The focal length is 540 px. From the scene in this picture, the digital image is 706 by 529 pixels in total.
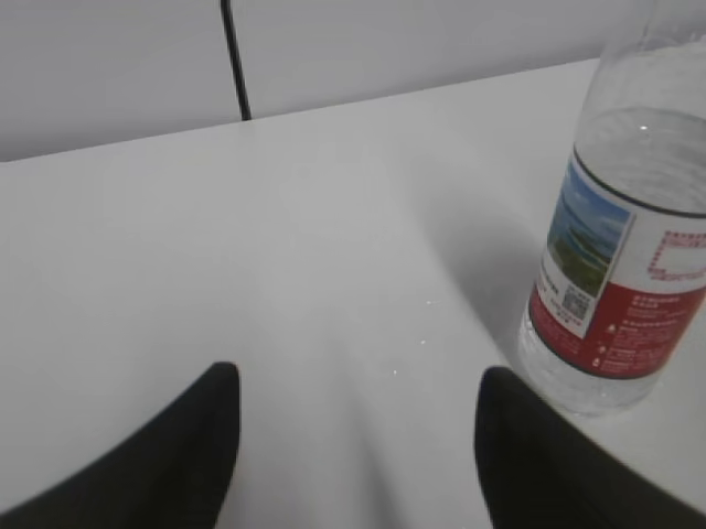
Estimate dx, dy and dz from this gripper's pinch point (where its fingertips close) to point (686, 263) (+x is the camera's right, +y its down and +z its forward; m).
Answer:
(0.106, -0.026, 0.057)

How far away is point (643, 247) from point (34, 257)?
33.9 cm

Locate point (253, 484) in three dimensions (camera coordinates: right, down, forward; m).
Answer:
(-0.042, 0.100, 0.228)

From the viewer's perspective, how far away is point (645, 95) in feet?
0.544

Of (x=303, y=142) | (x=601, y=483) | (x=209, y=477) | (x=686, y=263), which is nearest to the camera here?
(x=601, y=483)

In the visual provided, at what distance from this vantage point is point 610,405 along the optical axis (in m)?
0.236

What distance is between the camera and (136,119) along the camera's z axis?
0.454 metres

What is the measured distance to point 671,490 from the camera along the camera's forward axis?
21.9 cm

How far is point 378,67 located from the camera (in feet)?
1.585

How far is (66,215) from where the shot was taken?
37.7cm

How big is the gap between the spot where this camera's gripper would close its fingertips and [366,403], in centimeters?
14.0

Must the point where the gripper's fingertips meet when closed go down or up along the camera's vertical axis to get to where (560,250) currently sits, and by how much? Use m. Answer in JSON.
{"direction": "up", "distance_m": 0.030}

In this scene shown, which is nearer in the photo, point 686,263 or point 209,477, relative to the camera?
point 209,477

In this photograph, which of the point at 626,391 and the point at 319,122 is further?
the point at 319,122

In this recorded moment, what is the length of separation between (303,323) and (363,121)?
0.734 ft

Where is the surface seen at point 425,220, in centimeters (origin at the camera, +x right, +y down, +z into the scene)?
(4.7, -1.7, 35.4)

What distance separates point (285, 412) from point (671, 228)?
0.574 feet

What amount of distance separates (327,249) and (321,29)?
0.210 meters

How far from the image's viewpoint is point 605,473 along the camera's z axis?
0.079 m

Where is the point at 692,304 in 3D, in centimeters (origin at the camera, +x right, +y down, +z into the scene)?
(12.1, 2.1, 19.5)

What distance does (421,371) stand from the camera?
0.266 m

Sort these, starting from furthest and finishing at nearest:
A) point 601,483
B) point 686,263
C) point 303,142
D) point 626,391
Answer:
point 303,142 → point 626,391 → point 686,263 → point 601,483

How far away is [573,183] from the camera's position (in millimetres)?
195

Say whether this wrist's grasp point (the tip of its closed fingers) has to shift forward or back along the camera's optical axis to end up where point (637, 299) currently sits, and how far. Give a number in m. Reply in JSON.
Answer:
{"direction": "forward", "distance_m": 0.070}

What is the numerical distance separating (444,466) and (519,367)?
6.5cm

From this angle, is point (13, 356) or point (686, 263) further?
point (13, 356)

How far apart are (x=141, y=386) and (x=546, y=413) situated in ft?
0.732
